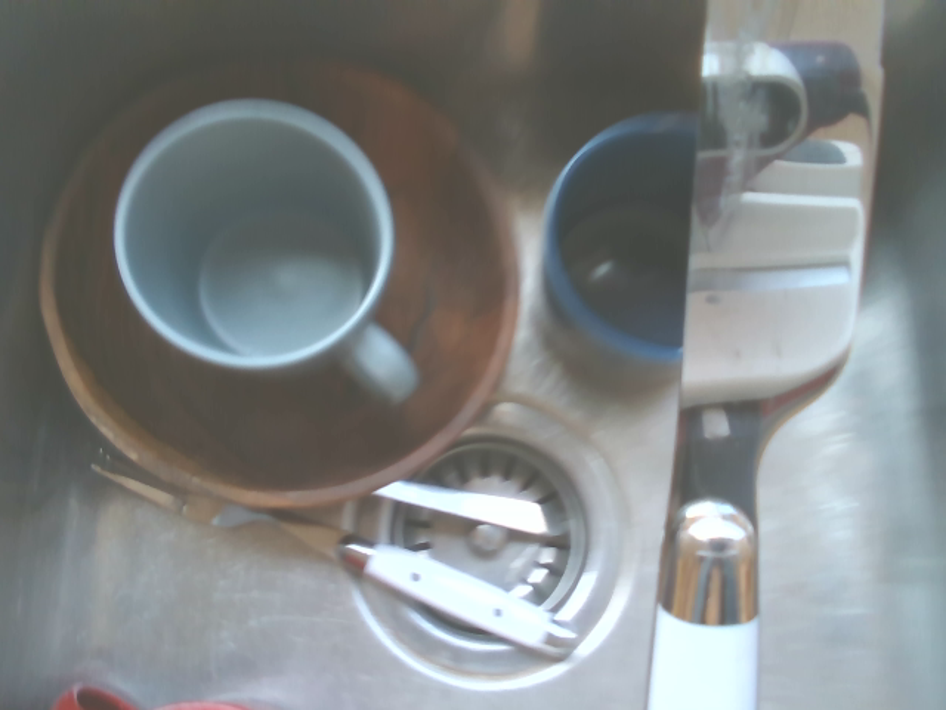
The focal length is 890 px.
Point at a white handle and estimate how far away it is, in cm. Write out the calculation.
Pixel: (458, 595)
Edges: (371, 557), (560, 640)
Size in pixels = sqrt((560 - 371)**2 + (640 - 557)**2) = 206 px
True size ~ 8.3 cm
Depth = focal length * true size / size in pixels = 890 * 8.3 / 206 = 35.9 cm
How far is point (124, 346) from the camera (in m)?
0.355
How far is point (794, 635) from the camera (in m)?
0.364
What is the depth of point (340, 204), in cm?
34.1
